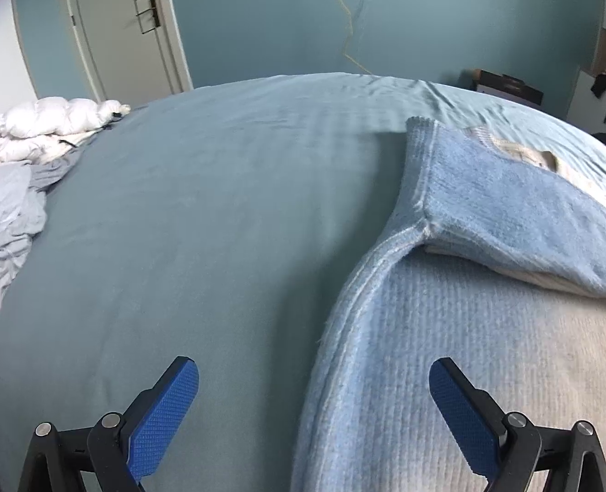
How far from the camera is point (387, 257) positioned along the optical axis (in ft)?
0.721

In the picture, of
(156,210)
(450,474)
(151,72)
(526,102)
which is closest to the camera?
(450,474)

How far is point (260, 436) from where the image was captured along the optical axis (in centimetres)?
16.9

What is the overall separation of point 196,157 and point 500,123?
2.062 ft

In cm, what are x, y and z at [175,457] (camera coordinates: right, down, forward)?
(-10.3, 16.1, 15.7)

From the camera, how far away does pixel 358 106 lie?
0.497 metres

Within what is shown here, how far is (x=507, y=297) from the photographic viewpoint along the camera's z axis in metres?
0.215

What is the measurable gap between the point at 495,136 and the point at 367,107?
264 mm

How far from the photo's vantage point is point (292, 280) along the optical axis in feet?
0.842

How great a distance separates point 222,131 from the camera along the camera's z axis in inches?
18.62

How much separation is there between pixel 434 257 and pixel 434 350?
95 mm

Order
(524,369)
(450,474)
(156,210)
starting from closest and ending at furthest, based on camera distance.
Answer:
(450,474)
(524,369)
(156,210)

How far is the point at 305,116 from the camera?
0.480m

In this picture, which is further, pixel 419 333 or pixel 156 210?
pixel 156 210

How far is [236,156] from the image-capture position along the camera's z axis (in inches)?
16.01

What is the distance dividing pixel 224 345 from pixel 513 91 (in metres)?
1.785

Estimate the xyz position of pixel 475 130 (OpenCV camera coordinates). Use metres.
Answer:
(0.298, -0.214, 0.402)

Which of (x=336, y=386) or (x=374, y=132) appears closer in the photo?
(x=336, y=386)

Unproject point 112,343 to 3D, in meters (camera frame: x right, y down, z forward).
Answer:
(-0.193, 0.091, 0.224)

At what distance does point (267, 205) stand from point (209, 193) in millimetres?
89

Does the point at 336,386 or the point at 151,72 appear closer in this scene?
the point at 336,386

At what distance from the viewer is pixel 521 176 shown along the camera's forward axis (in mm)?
310

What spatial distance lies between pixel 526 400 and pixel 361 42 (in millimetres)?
1656
